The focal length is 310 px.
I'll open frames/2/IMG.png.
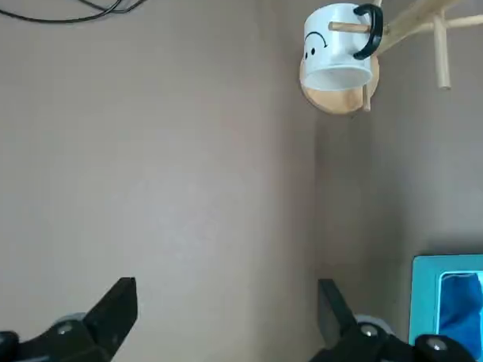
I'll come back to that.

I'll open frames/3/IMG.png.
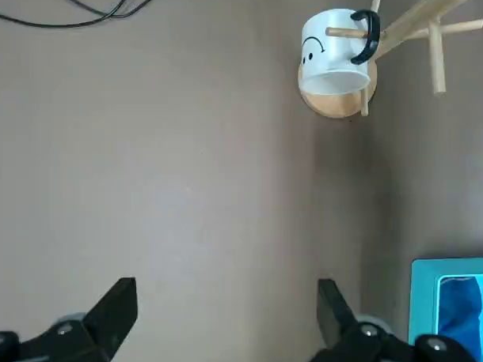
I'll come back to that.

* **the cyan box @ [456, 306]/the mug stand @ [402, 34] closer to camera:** The mug stand.
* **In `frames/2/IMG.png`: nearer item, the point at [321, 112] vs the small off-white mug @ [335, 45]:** The small off-white mug @ [335, 45].
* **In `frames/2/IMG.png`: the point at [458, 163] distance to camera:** 24.0 inches.
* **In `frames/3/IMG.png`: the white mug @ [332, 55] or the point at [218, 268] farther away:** The point at [218, 268].
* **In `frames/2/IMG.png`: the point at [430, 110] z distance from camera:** 23.5 inches.
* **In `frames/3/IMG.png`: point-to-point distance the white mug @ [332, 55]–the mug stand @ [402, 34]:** 3.1 inches.
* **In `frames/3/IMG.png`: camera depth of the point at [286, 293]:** 25.1 inches.
